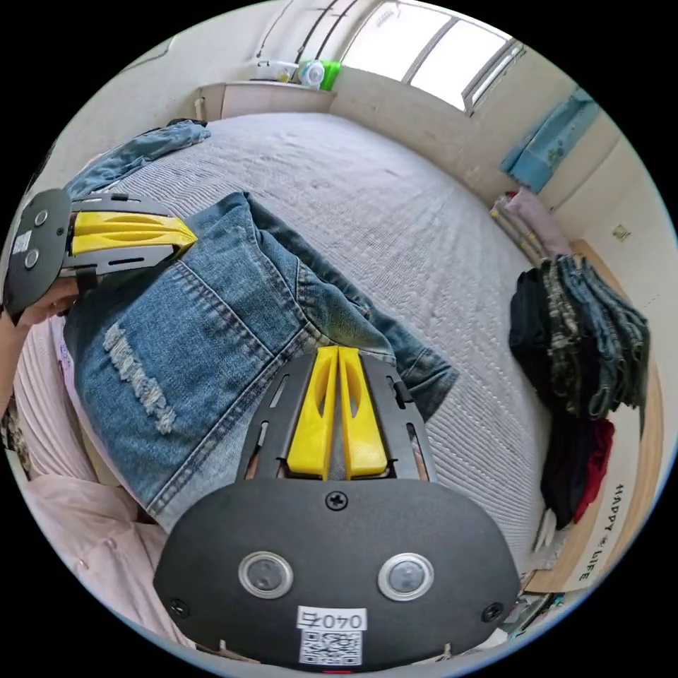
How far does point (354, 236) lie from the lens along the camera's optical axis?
0.309 m

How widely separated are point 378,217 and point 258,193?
24.9 centimetres

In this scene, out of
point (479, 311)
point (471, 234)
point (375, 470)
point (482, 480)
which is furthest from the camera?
point (471, 234)

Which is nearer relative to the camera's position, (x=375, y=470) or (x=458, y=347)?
(x=375, y=470)

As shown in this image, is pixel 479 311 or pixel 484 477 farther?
pixel 479 311

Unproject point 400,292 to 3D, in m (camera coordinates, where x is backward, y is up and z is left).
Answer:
(-0.290, 0.086, -0.093)

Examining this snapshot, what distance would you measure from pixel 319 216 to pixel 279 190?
113 millimetres

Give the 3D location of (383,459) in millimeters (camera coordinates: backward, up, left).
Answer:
(-61, -38, -15)

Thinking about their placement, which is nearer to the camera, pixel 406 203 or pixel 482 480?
pixel 482 480

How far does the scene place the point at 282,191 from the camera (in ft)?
1.005

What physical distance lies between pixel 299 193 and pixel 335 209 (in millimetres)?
83

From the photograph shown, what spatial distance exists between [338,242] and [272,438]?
30.1 centimetres

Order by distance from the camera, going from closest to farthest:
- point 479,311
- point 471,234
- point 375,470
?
1. point 375,470
2. point 479,311
3. point 471,234

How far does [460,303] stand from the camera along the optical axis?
34.3 centimetres

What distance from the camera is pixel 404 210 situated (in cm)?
43.5

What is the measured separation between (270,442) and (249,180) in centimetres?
47.2

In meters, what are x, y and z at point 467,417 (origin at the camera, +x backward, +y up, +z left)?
(-0.241, -0.099, -0.182)

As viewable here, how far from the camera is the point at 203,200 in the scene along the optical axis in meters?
0.239

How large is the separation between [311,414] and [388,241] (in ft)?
1.202

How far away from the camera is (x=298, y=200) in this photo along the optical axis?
0.307m

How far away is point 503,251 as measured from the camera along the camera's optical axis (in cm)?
65.6

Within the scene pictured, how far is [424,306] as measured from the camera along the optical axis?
298 mm

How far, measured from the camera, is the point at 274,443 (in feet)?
0.210
